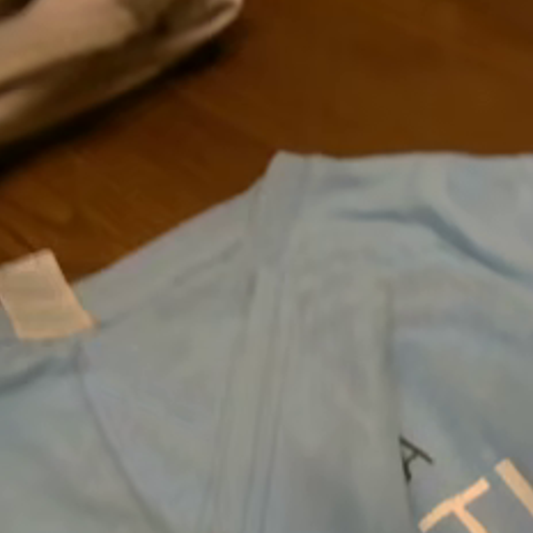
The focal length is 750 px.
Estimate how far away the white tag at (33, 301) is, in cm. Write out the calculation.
Actual span ≈ 2.5 cm
Edges: (11, 313), (68, 285)
Apparent span = √((68 - 11)² + (313 - 285)²) = 64 px
Depth = focal length × actual span / apparent span = 750 × 2.5 / 64 = 29.3 cm
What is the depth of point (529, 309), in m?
0.275
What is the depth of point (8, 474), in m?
0.234
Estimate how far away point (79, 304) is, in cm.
27.7
